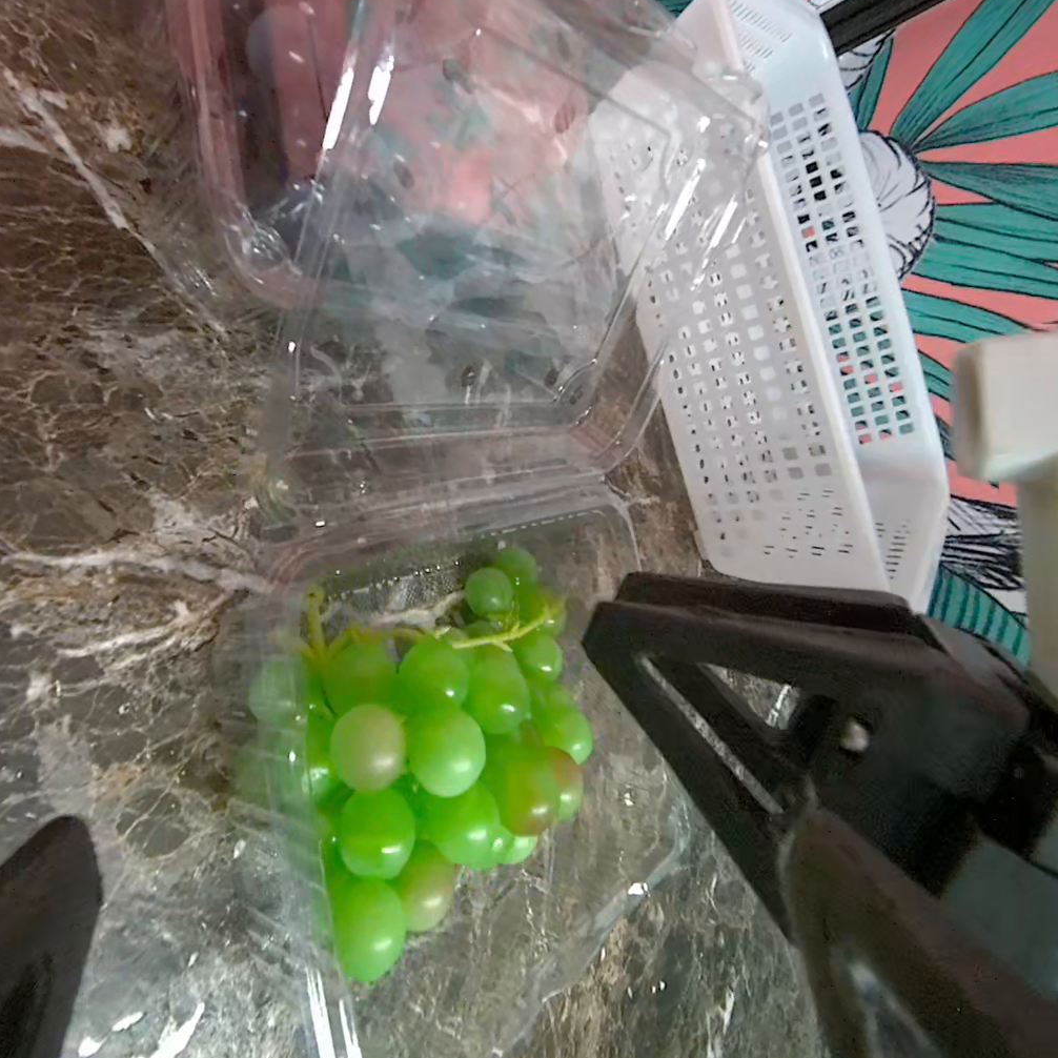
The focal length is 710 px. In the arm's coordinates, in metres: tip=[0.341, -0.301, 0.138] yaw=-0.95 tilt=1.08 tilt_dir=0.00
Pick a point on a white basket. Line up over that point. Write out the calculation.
White basket: at (792, 386)
Going straight down, the gripper lands at: (74, 788)
Offset right in the image ≈ 0.287 m
Offset up in the image ≈ 0.161 m
Image right, in the arm's axes = (cos(yaw), sin(yaw)) = (cos(-0.95), sin(-0.95)) = (0.582, -0.813)
Image up, in the arm's axes = (-sin(yaw), cos(yaw)) = (0.813, 0.582)
Move = offset right * image right + offset up * image up = 0.287 * (0.582, -0.813) + 0.161 * (0.813, 0.582) = (0.298, -0.140) m
Target = tip + move = (0.341, -0.301) + (0.298, -0.140) = (0.639, -0.441) m
Length of the move = sqrt(0.298^2 + (-0.140)^2) = 0.329 m
Already lined up (within 0.02 m)? 0.329 >= 0.02, so no
